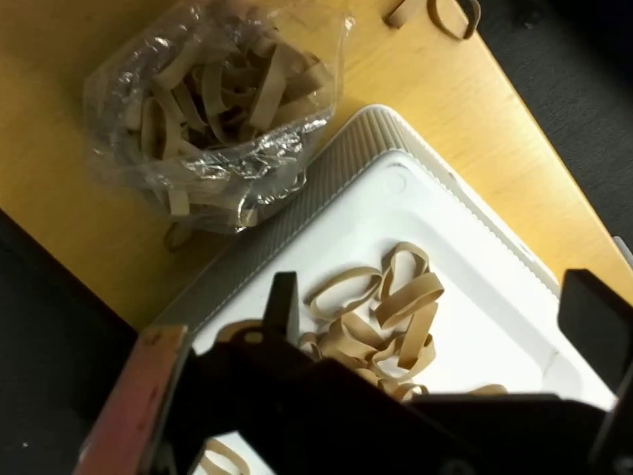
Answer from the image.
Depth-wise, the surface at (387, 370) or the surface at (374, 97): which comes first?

the surface at (387, 370)

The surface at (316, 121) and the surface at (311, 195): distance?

3.1 inches

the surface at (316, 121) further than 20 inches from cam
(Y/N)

N

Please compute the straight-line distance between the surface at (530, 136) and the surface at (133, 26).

14.6 inches

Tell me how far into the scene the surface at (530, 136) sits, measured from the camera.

17.5 inches

